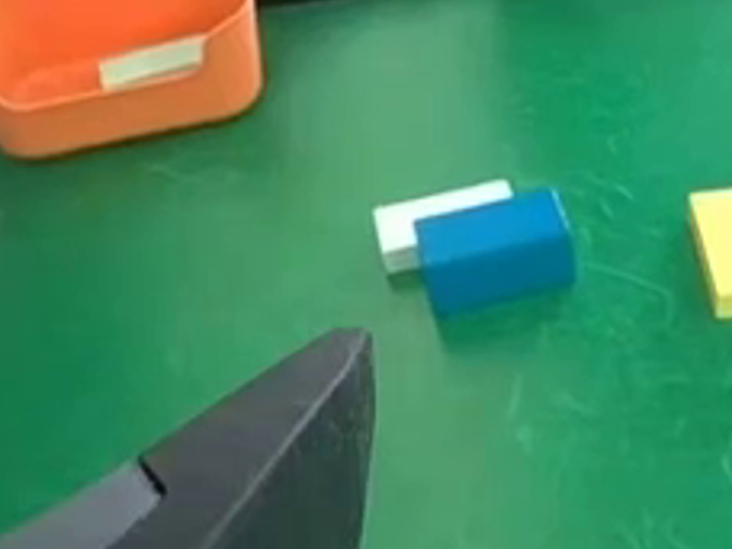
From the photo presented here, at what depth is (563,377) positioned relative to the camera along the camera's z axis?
392 millimetres

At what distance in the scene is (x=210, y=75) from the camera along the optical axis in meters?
0.528

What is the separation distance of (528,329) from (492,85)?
17.3 centimetres

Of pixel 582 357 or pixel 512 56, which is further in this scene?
pixel 512 56

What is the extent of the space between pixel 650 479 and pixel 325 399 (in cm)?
29.0

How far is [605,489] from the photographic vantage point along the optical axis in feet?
1.162

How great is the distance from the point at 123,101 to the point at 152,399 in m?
0.175

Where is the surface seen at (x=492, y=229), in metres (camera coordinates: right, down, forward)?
(0.052, -0.018, 0.412)

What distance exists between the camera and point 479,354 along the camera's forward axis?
1.339 feet

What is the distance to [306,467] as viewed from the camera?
8.3 cm

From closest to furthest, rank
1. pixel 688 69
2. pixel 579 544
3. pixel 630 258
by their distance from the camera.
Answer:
pixel 579 544 < pixel 630 258 < pixel 688 69

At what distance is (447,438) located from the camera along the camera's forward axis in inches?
15.09

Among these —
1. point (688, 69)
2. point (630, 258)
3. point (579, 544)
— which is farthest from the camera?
point (688, 69)

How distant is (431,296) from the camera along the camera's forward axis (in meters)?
0.421

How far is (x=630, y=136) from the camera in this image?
484mm

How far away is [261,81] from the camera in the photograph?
1.829 feet

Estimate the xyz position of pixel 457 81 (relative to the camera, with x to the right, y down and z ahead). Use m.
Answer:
(0.050, -0.103, 0.545)

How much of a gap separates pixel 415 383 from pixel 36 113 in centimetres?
25.1

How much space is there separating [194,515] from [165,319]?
1.292 feet

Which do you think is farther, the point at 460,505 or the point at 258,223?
the point at 258,223

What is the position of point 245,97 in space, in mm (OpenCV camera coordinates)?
(-60, -92, 547)

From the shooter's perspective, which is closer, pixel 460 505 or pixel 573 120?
pixel 460 505

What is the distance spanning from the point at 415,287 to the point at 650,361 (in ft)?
0.346
